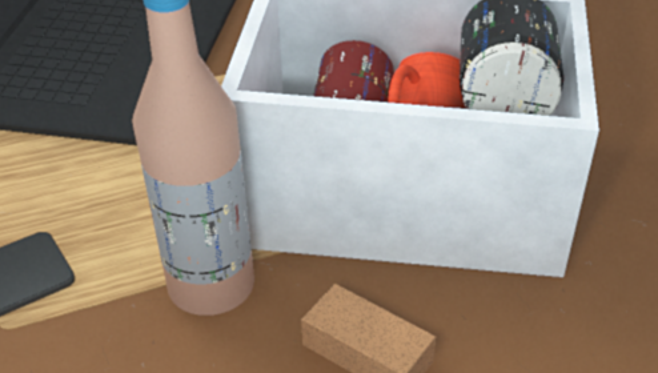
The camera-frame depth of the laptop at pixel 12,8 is 109.3 cm.
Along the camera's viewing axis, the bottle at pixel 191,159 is 67.3 cm out.
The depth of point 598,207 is 88.4 cm.
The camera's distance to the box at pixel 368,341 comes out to 72.5 cm.
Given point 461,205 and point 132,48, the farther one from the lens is point 132,48.
